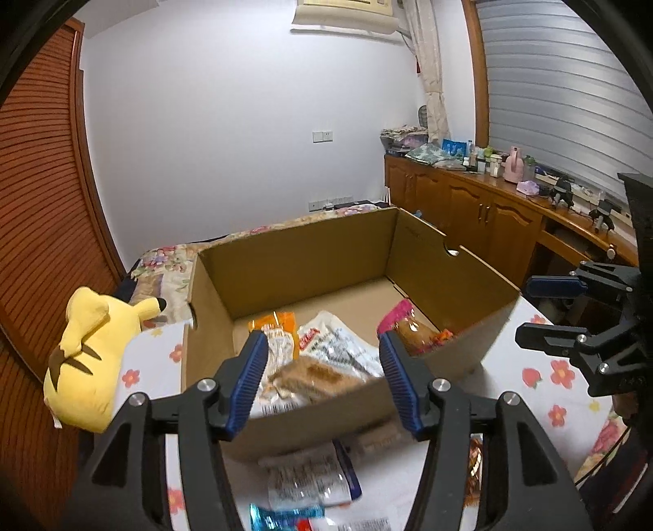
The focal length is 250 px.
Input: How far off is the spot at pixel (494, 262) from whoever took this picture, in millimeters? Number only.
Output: 1259
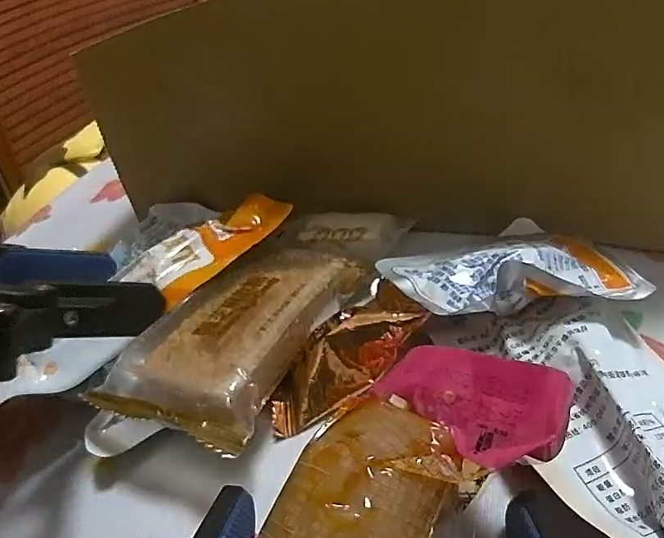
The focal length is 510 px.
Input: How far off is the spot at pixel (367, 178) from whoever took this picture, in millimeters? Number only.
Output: 219
